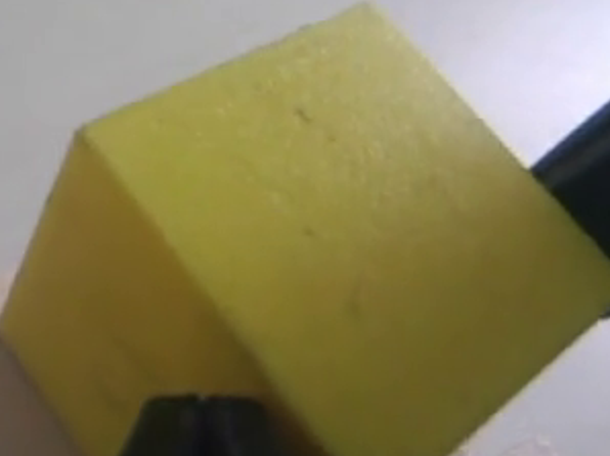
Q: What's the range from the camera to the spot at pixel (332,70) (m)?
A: 0.137 m.
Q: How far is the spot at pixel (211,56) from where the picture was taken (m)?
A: 0.336 m.
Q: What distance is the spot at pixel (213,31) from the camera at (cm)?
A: 34.2 cm.
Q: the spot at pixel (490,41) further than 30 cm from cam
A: Yes.
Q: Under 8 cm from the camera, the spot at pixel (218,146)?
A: No.
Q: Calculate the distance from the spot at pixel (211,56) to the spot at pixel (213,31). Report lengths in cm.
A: 1.2 cm.
